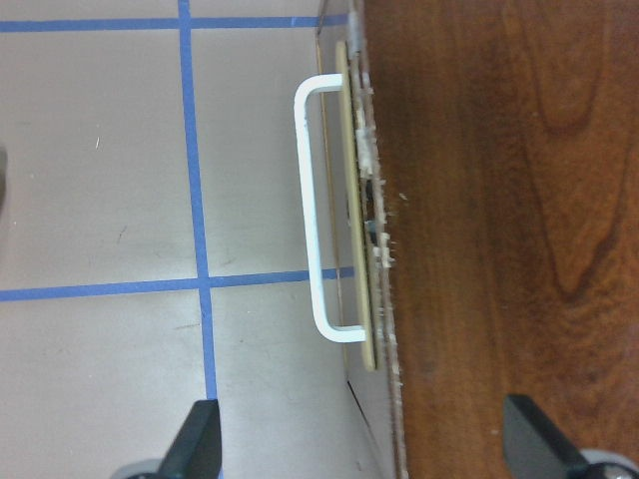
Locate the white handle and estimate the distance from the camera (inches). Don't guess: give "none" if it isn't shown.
(311,210), 11 inches

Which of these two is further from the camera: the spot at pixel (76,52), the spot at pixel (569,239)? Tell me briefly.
The more distant is the spot at pixel (76,52).

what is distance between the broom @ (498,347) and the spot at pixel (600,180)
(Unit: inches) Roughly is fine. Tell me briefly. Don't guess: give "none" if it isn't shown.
none

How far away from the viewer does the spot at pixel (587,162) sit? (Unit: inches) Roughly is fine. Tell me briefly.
10 inches, roughly.

